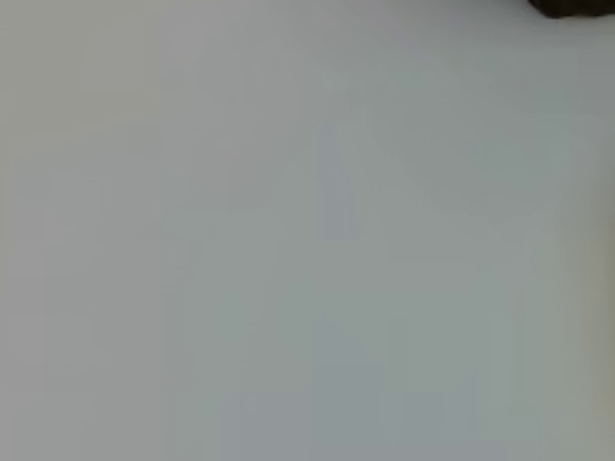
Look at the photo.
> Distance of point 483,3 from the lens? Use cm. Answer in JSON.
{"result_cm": 53.6}
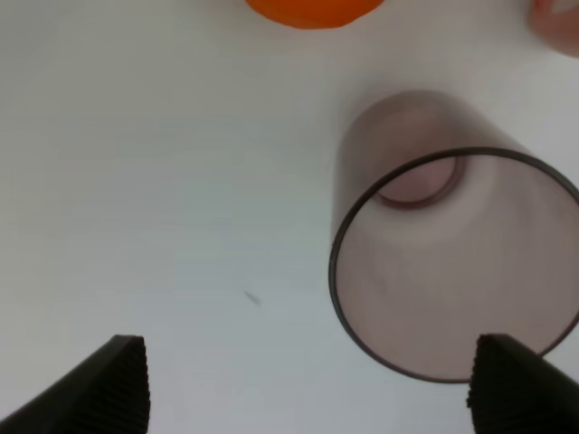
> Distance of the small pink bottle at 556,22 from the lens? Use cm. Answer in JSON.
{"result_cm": 19.3}
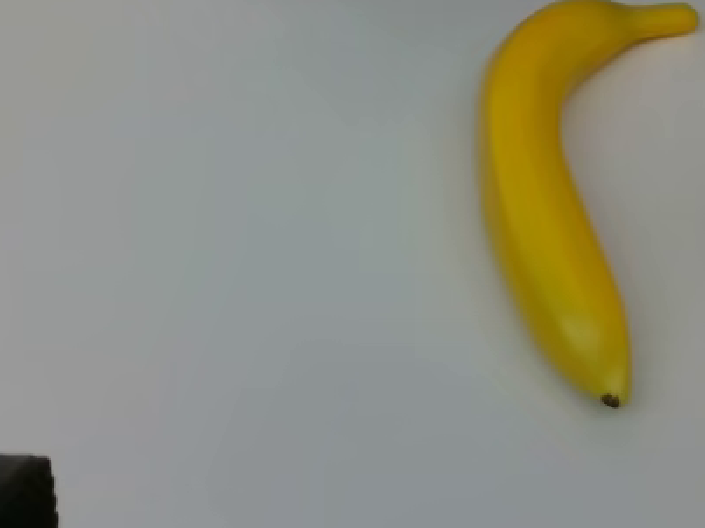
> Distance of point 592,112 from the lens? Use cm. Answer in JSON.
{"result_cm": 45.6}
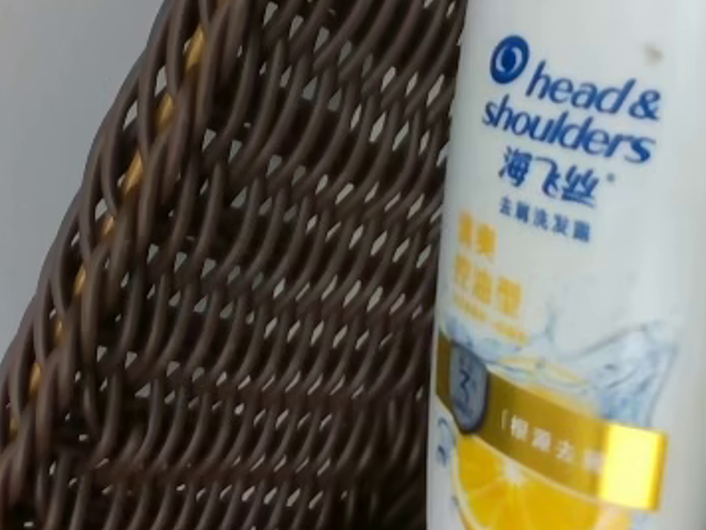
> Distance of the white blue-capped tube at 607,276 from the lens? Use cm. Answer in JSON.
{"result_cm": 18.3}
